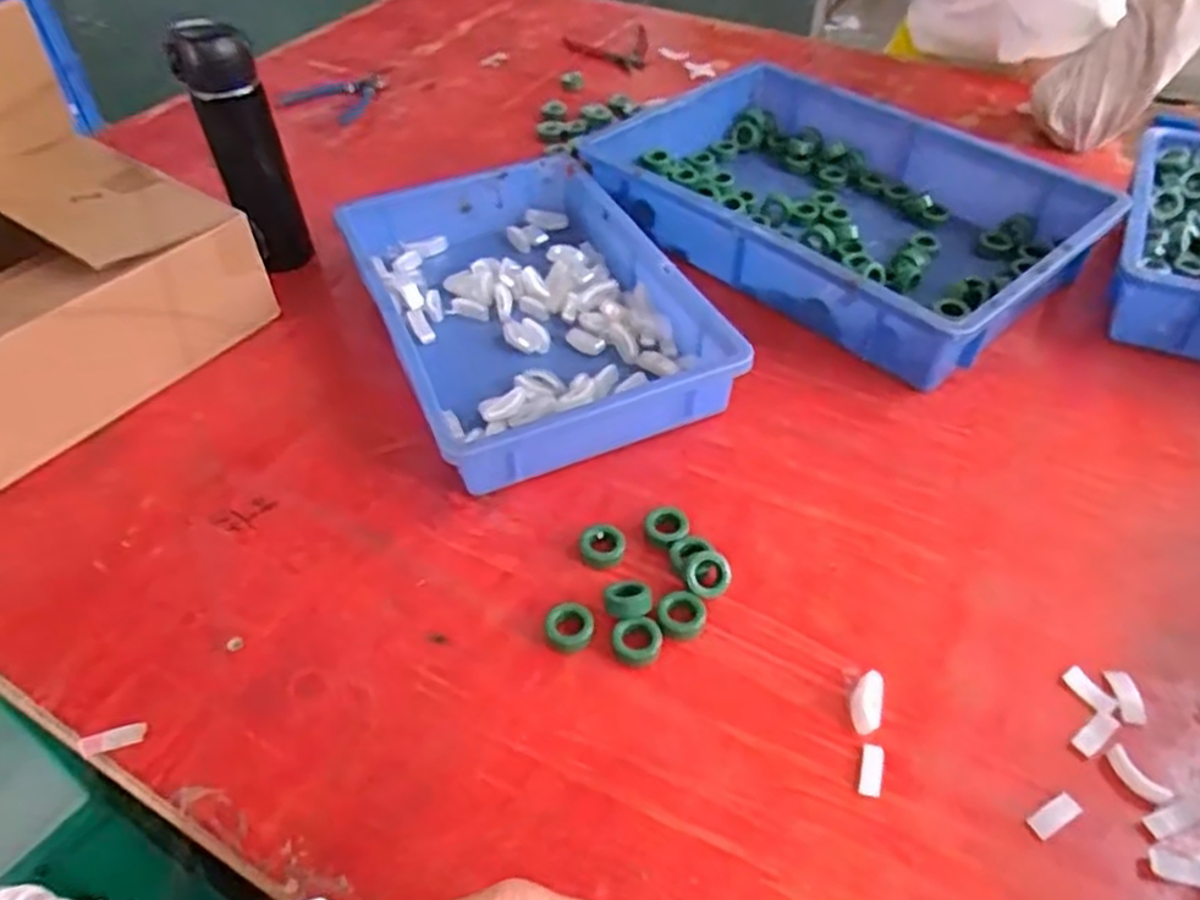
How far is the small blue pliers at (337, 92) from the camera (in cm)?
105.6
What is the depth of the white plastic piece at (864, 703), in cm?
49.0
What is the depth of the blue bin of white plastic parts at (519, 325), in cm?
71.2
